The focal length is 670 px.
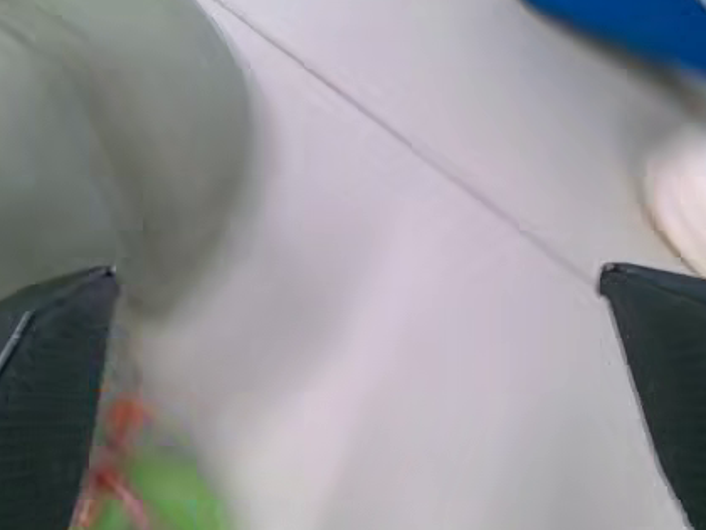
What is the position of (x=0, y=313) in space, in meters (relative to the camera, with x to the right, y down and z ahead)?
(-0.042, 0.006, 0.075)

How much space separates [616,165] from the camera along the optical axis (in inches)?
16.62

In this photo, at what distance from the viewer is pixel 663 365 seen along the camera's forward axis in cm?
9.1

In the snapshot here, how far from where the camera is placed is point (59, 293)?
0.264 feet

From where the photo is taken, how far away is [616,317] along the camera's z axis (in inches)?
4.18

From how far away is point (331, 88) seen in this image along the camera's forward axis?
361mm

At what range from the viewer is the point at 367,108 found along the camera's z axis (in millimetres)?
362

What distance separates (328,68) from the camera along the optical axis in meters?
0.37

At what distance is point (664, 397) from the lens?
91 millimetres

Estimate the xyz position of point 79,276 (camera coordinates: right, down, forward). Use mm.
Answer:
(-40, 2, 94)

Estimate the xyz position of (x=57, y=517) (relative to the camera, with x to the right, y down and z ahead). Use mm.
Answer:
(-34, 29, 74)

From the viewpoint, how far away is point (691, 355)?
83 millimetres
